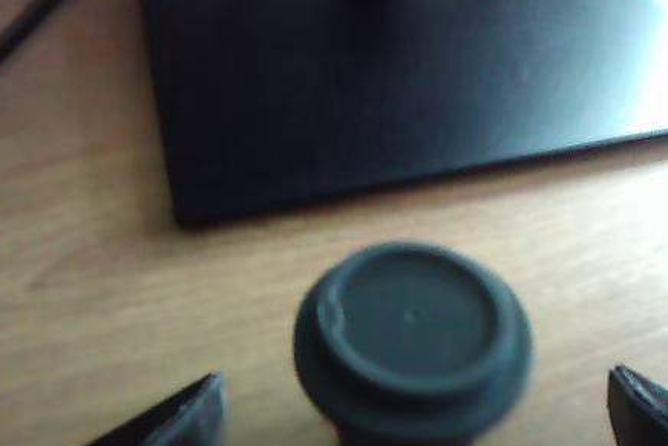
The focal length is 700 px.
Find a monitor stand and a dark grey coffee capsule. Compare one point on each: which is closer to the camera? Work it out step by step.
Monitor stand: at (334, 63), depth: about 21.9 cm
Dark grey coffee capsule: at (412, 336), depth: about 10.2 cm
Compare the depths: 10.2 < 21.9
Closer: dark grey coffee capsule
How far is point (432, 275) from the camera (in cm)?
11.0
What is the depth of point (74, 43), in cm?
24.8
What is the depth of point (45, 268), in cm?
16.6
